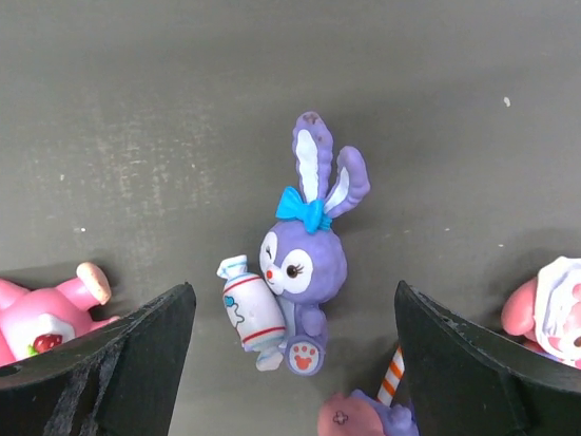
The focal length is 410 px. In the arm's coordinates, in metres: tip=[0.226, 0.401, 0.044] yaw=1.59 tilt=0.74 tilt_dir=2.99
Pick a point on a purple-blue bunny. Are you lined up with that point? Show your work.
Purple-blue bunny: pixel (303, 261)
Going straight down, the gripper lands at: (294, 294)
Offset right in the image ≈ 0.003 m
Offset up in the image ≈ 0.013 m
Image right, in the arm's axes = (cos(yaw), sin(yaw)) = (cos(1.59), sin(1.59)) = (-0.019, 1.000)
Image up, in the arm's axes = (-sin(yaw), cos(yaw)) = (-1.000, -0.019)
Move = offset right × image right + offset up × image up = 0.003 × (-0.019, 1.000) + 0.013 × (-1.000, -0.019) = (-0.013, 0.003) m
New position = tip + move = (0.226, 0.401) + (-0.013, 0.003) = (0.213, 0.404) m
Distance to move = √((-0.013)² + 0.003²) = 0.013 m
Lined up (within 0.02 m)? 0.013 < 0.02, so yes
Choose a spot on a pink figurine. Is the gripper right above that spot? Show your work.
Pink figurine: pixel (575, 313)
Going straight down, the gripper lands at: (294, 294)
Offset right in the image ≈ 0.108 m
Offset up in the image ≈ -0.009 m
Image right, in the arm's axes = (cos(yaw), sin(yaw)) = (cos(1.59), sin(1.59)) = (-0.019, 1.000)
Image up, in the arm's axes = (-sin(yaw), cos(yaw)) = (-1.000, -0.019)
Move = offset right × image right + offset up × image up = 0.108 × (-0.019, 1.000) + (-0.009) × (-1.000, -0.019) = (0.007, 0.108) m
New position = tip + move = (0.226, 0.401) + (0.007, 0.108) = (0.233, 0.509) m
Distance to move = √(0.007² + 0.108²) = 0.108 m
Lined up (within 0.02 m)? 0.108 ≥ 0.02, so no
